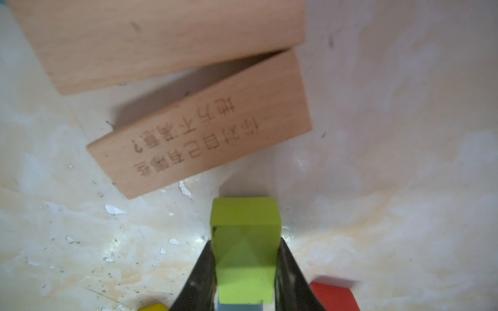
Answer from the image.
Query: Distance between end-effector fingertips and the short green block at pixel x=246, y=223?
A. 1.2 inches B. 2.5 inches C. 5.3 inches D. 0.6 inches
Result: A
